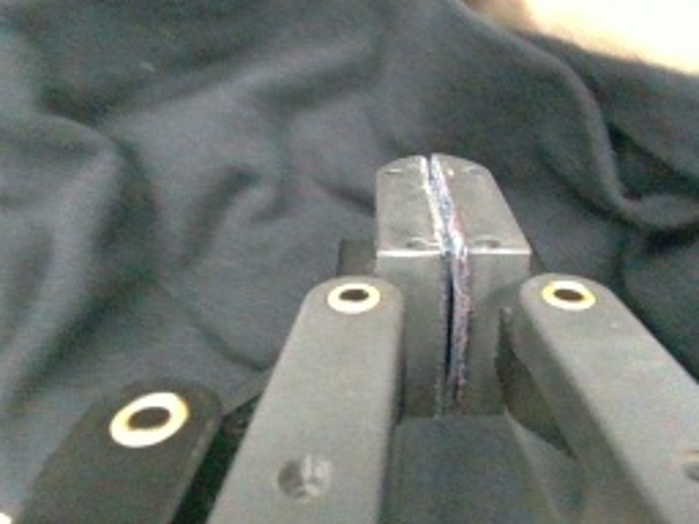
The scene depth at the cloth seen at (157, 151) is 13.9 cm.
The spot at (522, 162) and the cloth seen at (157, 151) sit about 8.4 cm from each other.
The spot at (359, 23) appears at a camera distance of 15.4 cm.
The spot at (113, 312) sits 12.7 cm from the camera.
The spot at (359, 23) and the spot at (113, 312) sit about 9.3 cm from each other.
The spot at (129, 435) and the spot at (626, 75) sit about 9.9 cm from each other.
